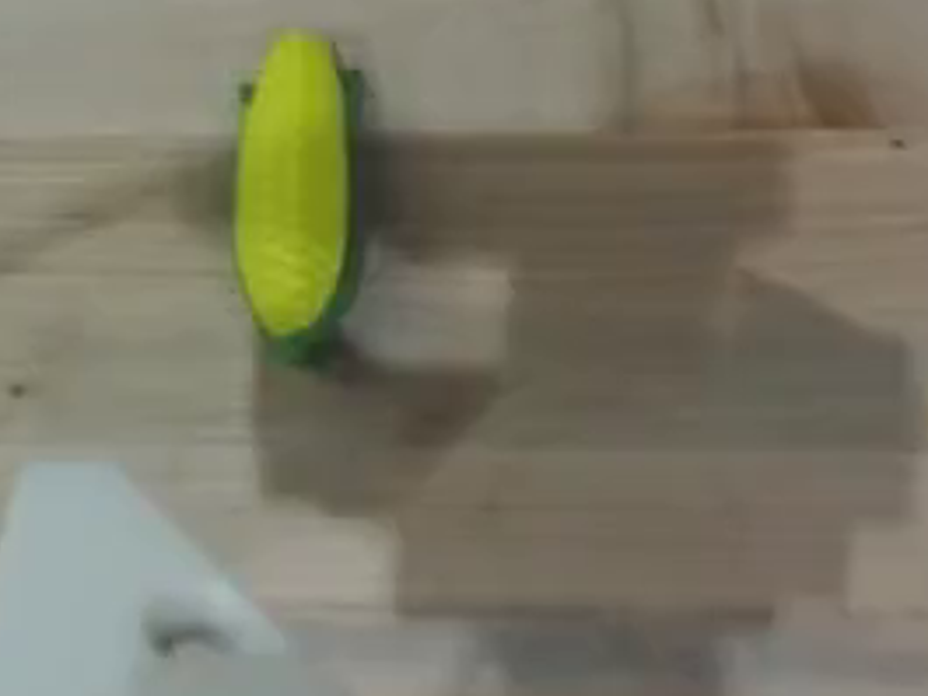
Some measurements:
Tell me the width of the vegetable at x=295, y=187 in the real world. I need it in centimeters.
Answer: 3.4 cm
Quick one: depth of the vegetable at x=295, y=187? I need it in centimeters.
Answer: 35.0 cm
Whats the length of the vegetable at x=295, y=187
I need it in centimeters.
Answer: 9.5 cm
